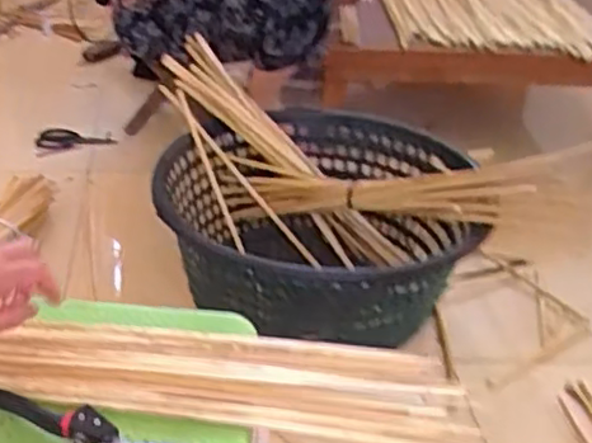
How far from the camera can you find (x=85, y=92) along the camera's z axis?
204.0cm

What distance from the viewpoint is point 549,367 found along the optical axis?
1196 millimetres

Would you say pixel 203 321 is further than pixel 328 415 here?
Yes

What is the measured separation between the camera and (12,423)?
56.8cm

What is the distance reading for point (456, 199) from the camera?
3.580 ft

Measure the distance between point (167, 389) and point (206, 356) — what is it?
1.99 inches

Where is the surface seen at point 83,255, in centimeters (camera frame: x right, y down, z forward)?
(-48.4, 7.7, 166.8)

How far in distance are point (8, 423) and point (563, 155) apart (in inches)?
29.53

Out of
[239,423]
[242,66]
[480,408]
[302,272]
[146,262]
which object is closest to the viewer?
[239,423]

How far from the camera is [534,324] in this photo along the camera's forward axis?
4.296 ft

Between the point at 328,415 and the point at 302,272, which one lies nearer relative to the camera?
the point at 328,415

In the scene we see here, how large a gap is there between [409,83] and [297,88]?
34.0 cm

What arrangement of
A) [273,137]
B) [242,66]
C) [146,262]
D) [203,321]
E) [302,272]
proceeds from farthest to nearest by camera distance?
[242,66] > [146,262] > [273,137] > [302,272] > [203,321]

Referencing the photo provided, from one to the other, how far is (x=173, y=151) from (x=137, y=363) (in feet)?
2.293

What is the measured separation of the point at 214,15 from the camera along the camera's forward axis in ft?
5.056

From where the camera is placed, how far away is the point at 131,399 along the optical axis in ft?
1.945

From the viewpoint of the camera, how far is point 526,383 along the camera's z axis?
45.51 inches

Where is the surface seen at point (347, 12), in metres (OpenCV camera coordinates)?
(0.098, -0.449, 1.717)

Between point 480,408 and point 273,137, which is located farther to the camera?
point 273,137

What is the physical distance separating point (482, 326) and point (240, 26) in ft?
2.345

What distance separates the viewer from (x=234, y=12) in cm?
150.5

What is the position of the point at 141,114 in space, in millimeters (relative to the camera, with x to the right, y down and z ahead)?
(-389, -266, 1876)

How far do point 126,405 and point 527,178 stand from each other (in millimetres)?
668
